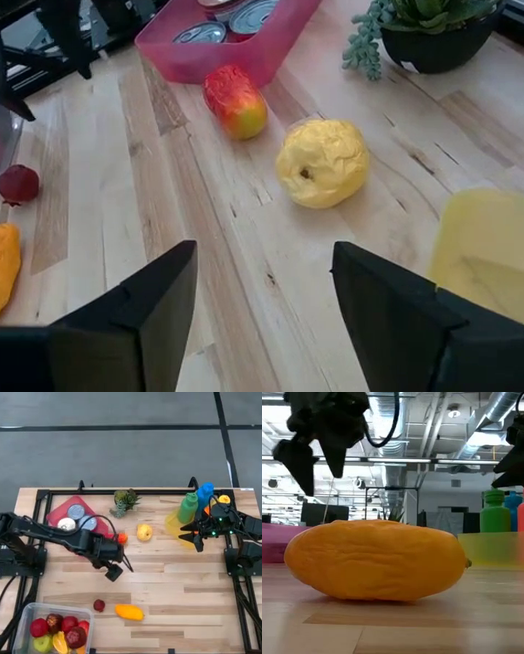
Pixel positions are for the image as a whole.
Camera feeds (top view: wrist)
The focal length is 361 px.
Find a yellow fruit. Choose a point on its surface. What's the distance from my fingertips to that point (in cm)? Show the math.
Where the fingertips would meet: pixel (266, 256), depth: about 10.9 cm
Yellow fruit: pixel (323, 162), depth: about 26.4 cm
Ahead = object depth - fingertip depth = 26.4 - 10.9 = 15.5 cm
Right of the fingertips: about 5.7 cm
Down from the fingertips: about -4.3 cm
Distance = sqrt(ahead^2 + right^2 + down^2) = sqrt(15.5^2 + 5.7^2 + (-4.3)^2) = 17.1 cm
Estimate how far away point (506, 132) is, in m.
0.29
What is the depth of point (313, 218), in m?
0.30
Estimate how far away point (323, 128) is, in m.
0.27
